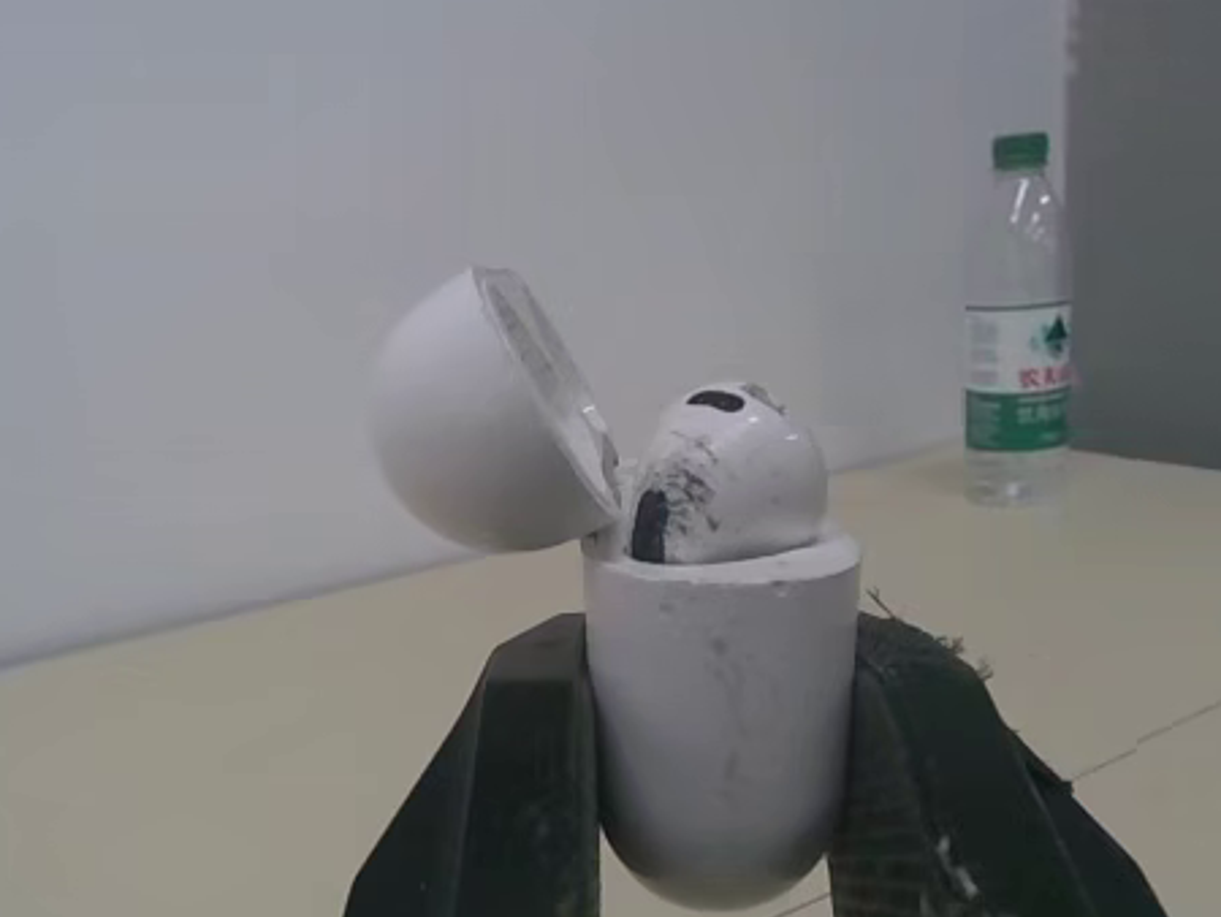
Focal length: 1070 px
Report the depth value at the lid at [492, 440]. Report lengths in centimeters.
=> 7.1 cm
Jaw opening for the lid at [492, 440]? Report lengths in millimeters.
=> 15 mm
